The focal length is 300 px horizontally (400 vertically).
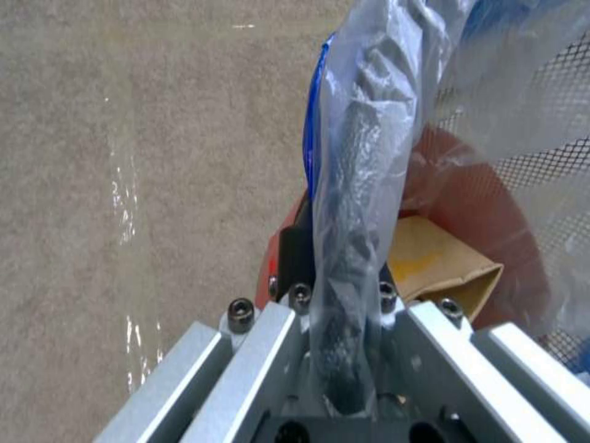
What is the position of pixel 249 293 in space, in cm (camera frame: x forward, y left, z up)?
(43.6, 6.6, -8.0)

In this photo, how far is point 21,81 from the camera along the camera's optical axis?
0.452 meters

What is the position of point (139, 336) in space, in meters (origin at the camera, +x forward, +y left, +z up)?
(0.383, 0.200, -0.112)

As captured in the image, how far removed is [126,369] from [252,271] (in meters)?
0.184

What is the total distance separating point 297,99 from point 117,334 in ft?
1.351

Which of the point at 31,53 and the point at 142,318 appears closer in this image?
the point at 142,318

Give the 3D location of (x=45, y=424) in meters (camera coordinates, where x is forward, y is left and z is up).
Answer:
(0.332, 0.279, -0.171)

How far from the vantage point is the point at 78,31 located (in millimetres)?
507

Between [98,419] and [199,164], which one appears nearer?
[98,419]

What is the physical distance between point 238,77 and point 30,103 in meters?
0.319

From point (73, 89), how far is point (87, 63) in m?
0.045

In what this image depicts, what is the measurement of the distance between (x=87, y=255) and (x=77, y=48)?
0.926ft

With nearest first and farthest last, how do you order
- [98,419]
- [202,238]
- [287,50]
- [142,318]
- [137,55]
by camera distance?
[98,419] → [142,318] → [202,238] → [137,55] → [287,50]

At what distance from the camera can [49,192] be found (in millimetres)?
410

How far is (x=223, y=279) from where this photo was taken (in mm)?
432

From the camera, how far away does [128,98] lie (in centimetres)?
48.8

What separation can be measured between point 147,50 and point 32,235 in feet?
0.953

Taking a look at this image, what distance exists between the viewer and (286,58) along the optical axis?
604 mm

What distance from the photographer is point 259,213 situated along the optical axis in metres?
0.477

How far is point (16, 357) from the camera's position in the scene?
0.344 m

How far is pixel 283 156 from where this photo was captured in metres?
0.523

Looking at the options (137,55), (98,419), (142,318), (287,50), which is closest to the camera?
(98,419)

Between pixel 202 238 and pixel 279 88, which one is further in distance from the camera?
pixel 279 88
